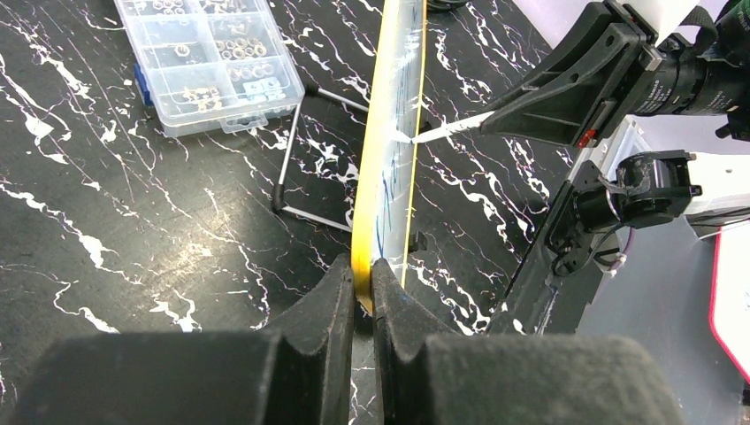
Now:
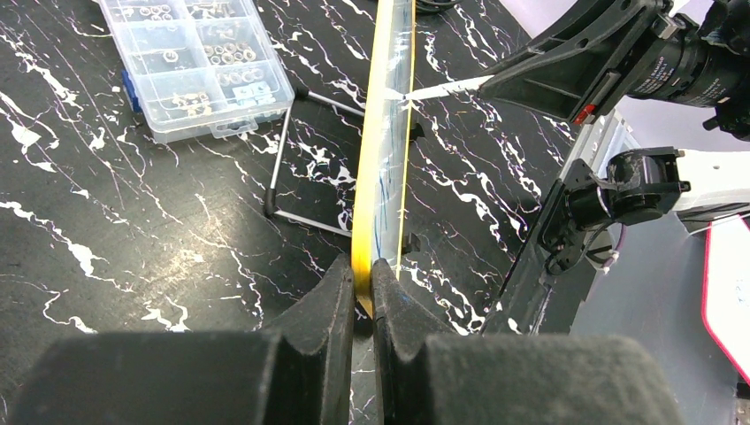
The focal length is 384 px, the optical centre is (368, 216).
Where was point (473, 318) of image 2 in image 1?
[478, 318]
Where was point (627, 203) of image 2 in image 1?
[637, 207]
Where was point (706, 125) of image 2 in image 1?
[718, 132]
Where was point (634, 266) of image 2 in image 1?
[642, 270]
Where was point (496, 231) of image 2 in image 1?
[503, 231]
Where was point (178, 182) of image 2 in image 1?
[187, 176]
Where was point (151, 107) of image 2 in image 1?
[162, 101]
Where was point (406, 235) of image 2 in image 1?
[413, 233]
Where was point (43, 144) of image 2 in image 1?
[56, 136]
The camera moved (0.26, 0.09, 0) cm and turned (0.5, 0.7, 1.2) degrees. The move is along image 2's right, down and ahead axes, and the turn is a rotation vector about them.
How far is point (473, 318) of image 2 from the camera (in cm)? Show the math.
In image 1: (478, 318)
Lens distortion: small
Without the rotation = (478, 318) rotated by (-0.5, -0.7, -1.2) degrees = (475, 319)
Parallax in x = 475 - 473 = 2 px, too small to triangulate
Depth by eye ≈ 45.2 cm
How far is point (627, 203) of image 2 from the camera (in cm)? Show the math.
In image 1: (637, 207)
Lens distortion: small
Without the rotation = (637, 207) rotated by (-0.5, -0.7, -1.2) degrees = (630, 205)
Parallax in x = 630 - 627 = 3 px, too small to triangulate
Depth by eye ≈ 48.0 cm
